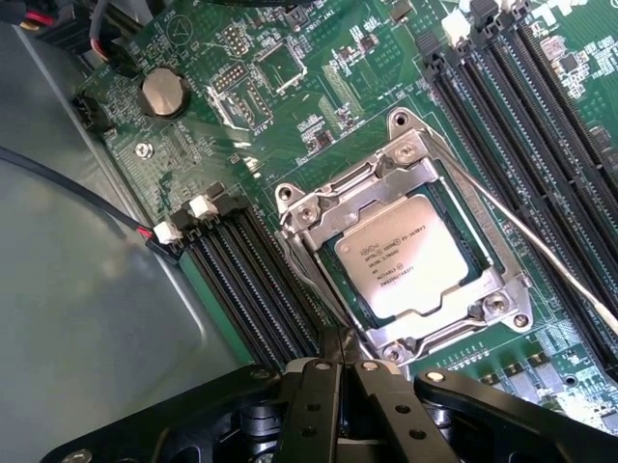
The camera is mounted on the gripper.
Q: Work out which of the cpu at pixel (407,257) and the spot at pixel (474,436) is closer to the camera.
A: The spot at pixel (474,436) is nearer the lens.
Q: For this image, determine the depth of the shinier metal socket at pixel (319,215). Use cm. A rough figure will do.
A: About 16 cm from the camera.
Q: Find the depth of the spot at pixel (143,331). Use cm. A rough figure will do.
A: Maybe 14 cm.
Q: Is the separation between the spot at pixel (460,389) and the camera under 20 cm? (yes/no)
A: yes
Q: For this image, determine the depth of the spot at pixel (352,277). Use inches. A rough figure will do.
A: It's roughly 6 in from the lens.
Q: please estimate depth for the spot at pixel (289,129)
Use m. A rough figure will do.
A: Close to 0.16 m.
